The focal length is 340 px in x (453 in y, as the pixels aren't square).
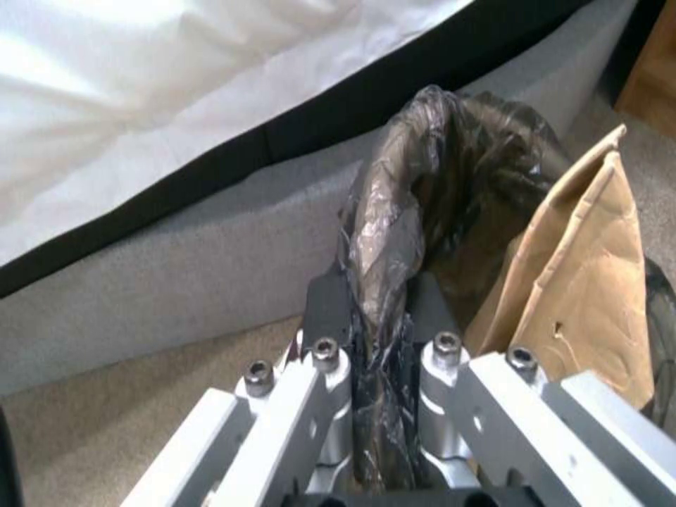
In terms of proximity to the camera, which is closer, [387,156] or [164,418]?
[387,156]

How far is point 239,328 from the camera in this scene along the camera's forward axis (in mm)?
547

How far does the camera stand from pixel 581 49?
1.404 feet

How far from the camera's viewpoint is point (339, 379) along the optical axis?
0.322 feet

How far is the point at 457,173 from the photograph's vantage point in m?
0.167

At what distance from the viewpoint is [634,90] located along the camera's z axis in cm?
62.9

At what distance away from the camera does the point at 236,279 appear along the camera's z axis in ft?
1.493

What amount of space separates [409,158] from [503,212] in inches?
2.84

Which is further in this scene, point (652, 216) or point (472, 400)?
point (652, 216)

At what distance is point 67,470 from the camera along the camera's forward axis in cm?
49.6

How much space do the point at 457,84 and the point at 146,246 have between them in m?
0.373

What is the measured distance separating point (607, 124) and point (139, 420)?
89.4 cm

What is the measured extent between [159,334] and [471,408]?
1.715 ft

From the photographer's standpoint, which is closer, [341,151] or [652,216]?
[341,151]

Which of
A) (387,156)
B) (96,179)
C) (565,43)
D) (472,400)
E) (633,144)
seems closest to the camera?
(472,400)

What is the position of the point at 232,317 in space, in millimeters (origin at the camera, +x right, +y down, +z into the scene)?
(-158, 70, 519)

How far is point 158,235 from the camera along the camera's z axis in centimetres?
37.6

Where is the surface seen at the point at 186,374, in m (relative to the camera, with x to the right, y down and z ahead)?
(-0.240, 0.141, 0.544)

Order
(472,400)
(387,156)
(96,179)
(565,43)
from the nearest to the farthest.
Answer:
(472,400) → (387,156) → (96,179) → (565,43)

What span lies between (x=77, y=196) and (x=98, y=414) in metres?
0.352

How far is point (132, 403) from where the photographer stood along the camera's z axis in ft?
1.729

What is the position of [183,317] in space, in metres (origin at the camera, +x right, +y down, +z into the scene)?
(-0.221, 0.066, 0.492)

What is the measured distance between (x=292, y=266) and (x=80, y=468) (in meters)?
0.387
